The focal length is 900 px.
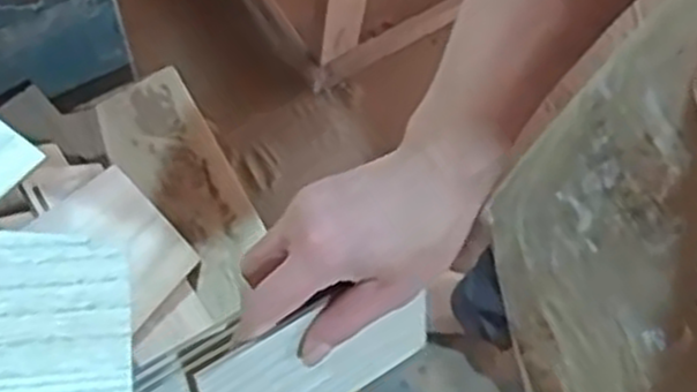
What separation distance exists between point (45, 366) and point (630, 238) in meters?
0.470

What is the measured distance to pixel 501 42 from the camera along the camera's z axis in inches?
17.99

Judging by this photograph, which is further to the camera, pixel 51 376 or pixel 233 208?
pixel 233 208

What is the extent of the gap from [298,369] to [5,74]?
362 mm

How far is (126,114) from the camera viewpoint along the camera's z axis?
71.5 centimetres

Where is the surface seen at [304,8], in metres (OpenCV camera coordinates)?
(-0.073, -0.304, 1.435)

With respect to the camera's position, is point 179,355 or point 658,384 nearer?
point 179,355

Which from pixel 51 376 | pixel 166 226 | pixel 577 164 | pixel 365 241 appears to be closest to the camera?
pixel 51 376

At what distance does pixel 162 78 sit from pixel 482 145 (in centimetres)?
34.3

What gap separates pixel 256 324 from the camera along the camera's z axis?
19.71 inches

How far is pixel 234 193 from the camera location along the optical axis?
2.329 feet

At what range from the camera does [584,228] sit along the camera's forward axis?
0.781 meters

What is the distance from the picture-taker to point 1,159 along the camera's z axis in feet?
1.538

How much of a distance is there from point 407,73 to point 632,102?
0.804 meters

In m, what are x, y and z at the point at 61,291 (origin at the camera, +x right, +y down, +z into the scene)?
(-0.148, 0.049, 0.456)

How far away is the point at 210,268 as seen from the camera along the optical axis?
2.228ft

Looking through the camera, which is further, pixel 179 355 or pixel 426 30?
pixel 426 30

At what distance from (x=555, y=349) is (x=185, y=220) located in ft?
1.282

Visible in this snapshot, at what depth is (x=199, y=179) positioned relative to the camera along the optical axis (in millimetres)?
699

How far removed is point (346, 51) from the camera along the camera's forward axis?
141.0 cm

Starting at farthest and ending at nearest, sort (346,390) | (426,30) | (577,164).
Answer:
(426,30), (577,164), (346,390)

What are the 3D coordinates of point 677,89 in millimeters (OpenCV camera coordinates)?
(218, -72, 618)

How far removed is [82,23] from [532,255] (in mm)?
484
